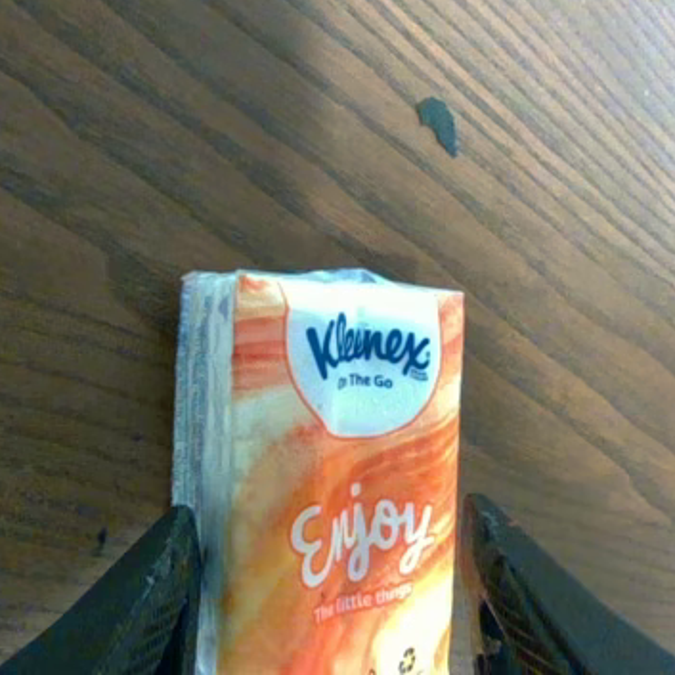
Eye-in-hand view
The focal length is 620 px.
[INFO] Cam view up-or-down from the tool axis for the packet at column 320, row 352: up
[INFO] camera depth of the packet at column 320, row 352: 84 mm
